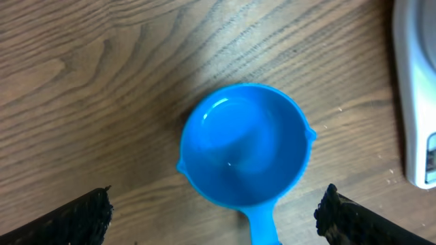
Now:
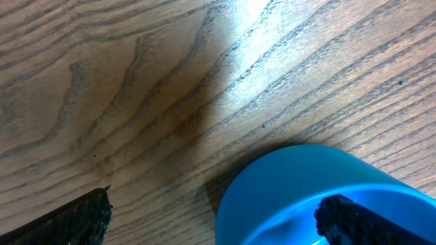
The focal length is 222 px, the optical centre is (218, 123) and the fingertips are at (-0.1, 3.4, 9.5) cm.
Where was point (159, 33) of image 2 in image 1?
[153, 23]
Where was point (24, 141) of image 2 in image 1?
[75, 85]
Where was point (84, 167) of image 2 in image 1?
[109, 102]
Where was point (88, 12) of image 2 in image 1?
[115, 11]
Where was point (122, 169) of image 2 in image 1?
[131, 104]
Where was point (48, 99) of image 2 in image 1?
[90, 60]
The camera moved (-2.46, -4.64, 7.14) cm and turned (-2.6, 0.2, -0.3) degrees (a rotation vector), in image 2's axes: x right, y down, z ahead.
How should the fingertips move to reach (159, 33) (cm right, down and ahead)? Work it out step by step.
Same point in image 1: (153, 23)
Lens distortion: small
With the camera's turn undone = (153, 23) rotated by (2.6, -0.2, 0.3) degrees = (151, 10)
Shift in y = 10 - 33 = -23 px
Pixels from centre = 10 - 123 = -113 px
Depth = (focal length × move down - pixels from centre × move ahead) / shift = (222 × (-4.64) - (-113) × 7.14) / (-23) = (-1030.08 - (-806.82)) / (-23) = -223.26 / (-23) = 9.7 cm
Right of the camera = (x - centre x) × depth / focal length = (159 - 218) × 9.7 / 222 = -2.6 cm
Down from the camera = (y - centre y) × depth / focal length = (33 - 123) × 9.7 / 222 = -3.9 cm
From the fingertips = (right, down, depth) - fingertips = (-2.6, -3.9, 9.7) - (-0.1, 3.4, 9.5) = (-2.5, -7.3, 0.2) cm
Between the fingers? no
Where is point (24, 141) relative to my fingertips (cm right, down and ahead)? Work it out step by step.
Same point in image 1: (75, 85)
Lens distortion: small
With the camera's turn undone = (75, 85) rotated by (2.6, -0.2, 0.3) degrees = (73, 74)
Shift in y = 74 - 141 = -67 px
Pixels from centre = 74 - 123 = -49 px
Depth = (focal length × move down - pixels from centre × move ahead) / shift = (222 × (-4.64) - (-49) × 7.14) / (-67) = (-1030.08 - (-349.86)) / (-67) = -680.22 / (-67) = 10.2 cm
Right of the camera ≈ -9.1 cm
Down from the camera ≈ 0.9 cm
From the fingertips = (right, down, depth) - fingertips = (-9.1, 0.9, 10.2) - (-0.1, 3.4, 9.5) = (-9.0, -2.5, 0.7) cm
Between the fingers? no
